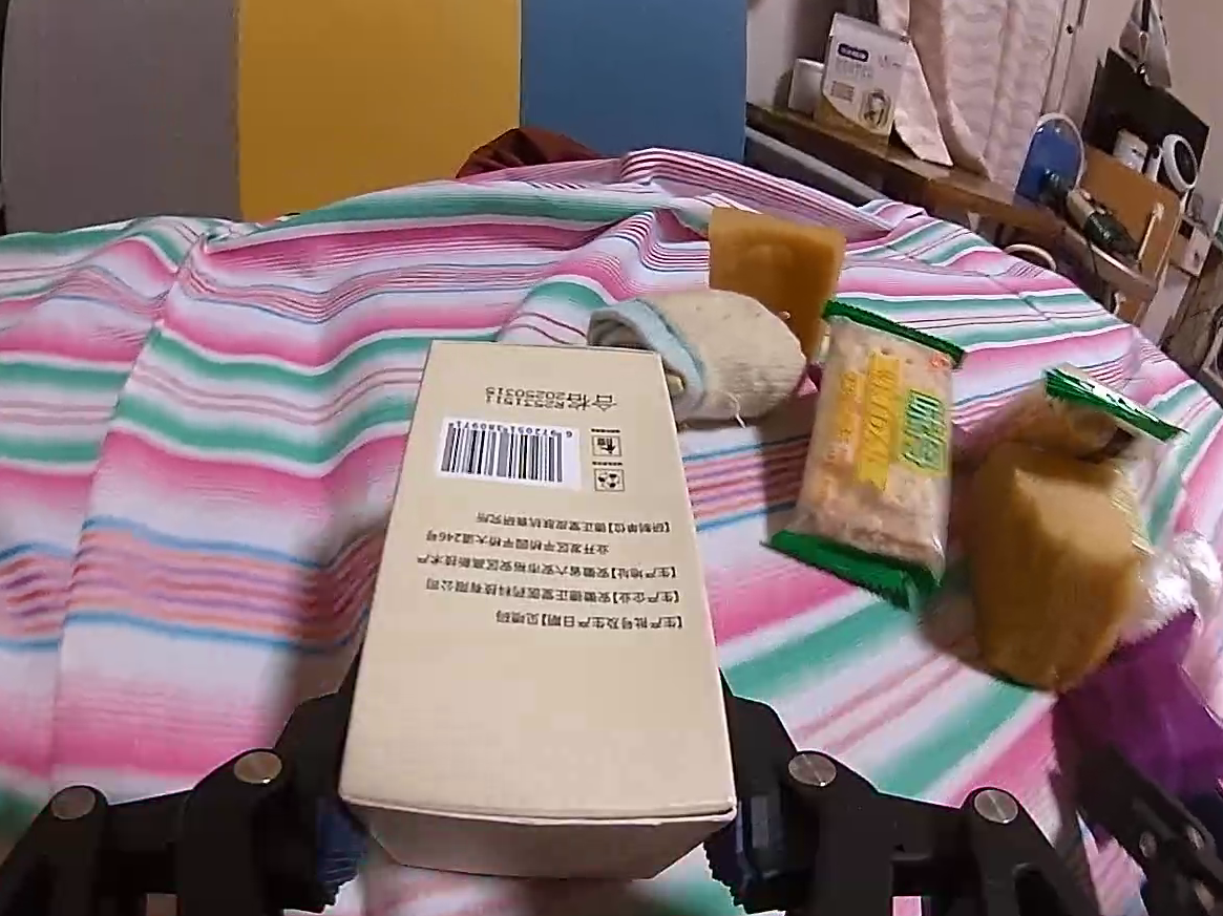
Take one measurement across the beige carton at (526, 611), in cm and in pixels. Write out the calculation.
Actual size ≈ 4.9 cm
Edges: (370, 602), (711, 622)
Apparent size = √((711 − 370)² + (622 − 602)²) = 342 px
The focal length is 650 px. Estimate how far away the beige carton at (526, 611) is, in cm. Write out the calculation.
Distance from the camera = focal length × actual size ÷ apparent size = 650 × 4.9 ÷ 342 = 9.3 cm
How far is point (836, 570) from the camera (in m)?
0.18
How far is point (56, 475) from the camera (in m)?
0.17
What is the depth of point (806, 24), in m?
1.03
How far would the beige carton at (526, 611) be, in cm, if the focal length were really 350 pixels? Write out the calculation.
Distance from the camera = focal length × actual size ÷ apparent size = 350 × 4.9 ÷ 342 = 5.0 cm
